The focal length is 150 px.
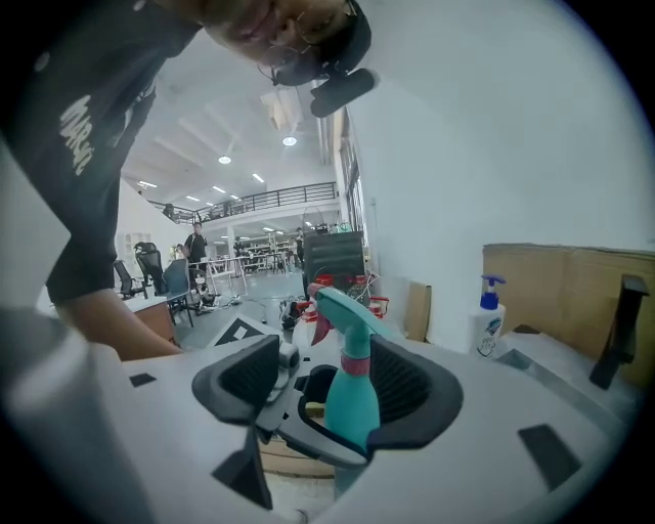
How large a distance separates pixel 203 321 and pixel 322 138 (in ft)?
19.988

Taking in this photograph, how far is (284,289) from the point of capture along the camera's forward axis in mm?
3140

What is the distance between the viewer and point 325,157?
5.661 m

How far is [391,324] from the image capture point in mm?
703

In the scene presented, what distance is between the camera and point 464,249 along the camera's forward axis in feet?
1.673

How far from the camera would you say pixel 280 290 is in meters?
3.067

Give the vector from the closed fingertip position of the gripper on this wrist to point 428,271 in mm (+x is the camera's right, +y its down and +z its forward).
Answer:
(595, 23, 687)

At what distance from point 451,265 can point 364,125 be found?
1763 millimetres

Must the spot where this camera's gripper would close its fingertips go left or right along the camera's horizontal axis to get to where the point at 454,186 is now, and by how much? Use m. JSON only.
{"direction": "right", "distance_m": 0.547}

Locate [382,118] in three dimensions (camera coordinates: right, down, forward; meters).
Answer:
(0.465, -1.151, 0.974)

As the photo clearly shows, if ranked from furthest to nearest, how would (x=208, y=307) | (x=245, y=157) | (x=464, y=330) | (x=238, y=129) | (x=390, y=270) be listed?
1. (x=245, y=157)
2. (x=238, y=129)
3. (x=208, y=307)
4. (x=390, y=270)
5. (x=464, y=330)

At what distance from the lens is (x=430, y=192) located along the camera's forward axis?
26.74 inches

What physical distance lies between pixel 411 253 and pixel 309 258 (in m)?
0.773

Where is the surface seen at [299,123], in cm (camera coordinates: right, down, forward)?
(-85.3, -441.0, 408.9)

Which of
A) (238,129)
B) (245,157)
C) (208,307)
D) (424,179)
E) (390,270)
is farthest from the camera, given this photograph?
(245,157)

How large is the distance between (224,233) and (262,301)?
18.372ft

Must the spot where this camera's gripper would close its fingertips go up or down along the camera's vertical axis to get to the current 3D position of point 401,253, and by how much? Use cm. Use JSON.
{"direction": "up", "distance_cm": 9.3}

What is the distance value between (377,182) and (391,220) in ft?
1.602

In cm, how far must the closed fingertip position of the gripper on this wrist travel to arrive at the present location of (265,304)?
244.0

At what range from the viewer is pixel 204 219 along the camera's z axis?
6097 mm

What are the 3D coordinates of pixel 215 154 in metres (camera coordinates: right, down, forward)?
(-4.160, -3.951, 4.481)

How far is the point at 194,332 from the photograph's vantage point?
1332 millimetres

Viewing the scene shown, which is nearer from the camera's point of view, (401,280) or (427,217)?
(427,217)

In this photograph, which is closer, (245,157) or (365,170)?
(365,170)

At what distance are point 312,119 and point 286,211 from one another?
365.6 cm

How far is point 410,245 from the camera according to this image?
3.217 ft

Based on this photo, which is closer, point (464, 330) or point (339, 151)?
point (464, 330)
